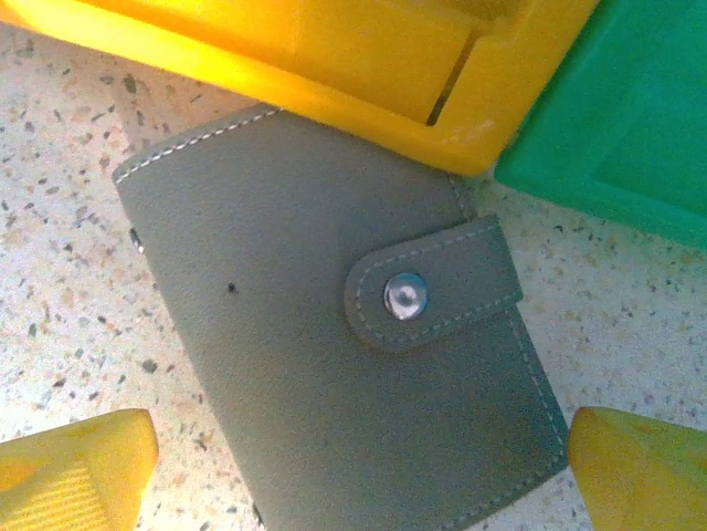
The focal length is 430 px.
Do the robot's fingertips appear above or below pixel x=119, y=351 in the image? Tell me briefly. The robot's fingertips appear below pixel x=119, y=351 in the image.
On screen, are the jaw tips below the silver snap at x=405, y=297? Yes.
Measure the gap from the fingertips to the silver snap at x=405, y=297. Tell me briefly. Straight-line range from the fingertips to the silver snap at x=405, y=297: 3.0 cm.
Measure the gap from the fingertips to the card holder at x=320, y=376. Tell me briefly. Straight-line range from the fingertips to the card holder at x=320, y=376: 1.4 cm.
